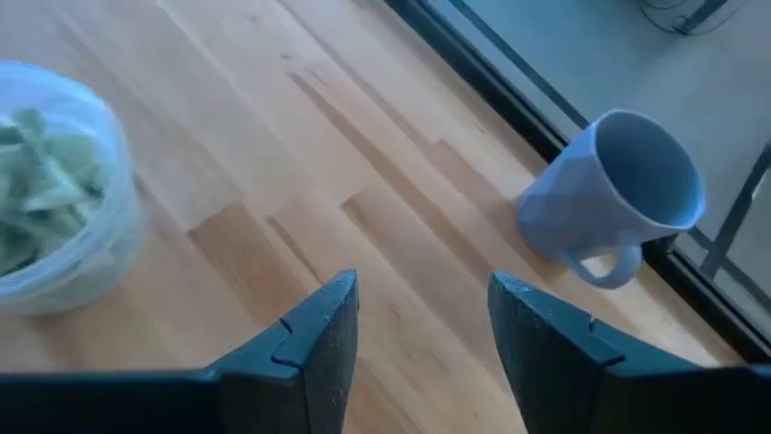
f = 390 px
Input: how wide the cup is in cm?
Output: 7.7 centimeters.
Input: What is the longest measurement of the cup in cm?
Output: 11.5 centimeters.
Input: depth of the cup
(in cm)
Output: 22.8 centimeters.
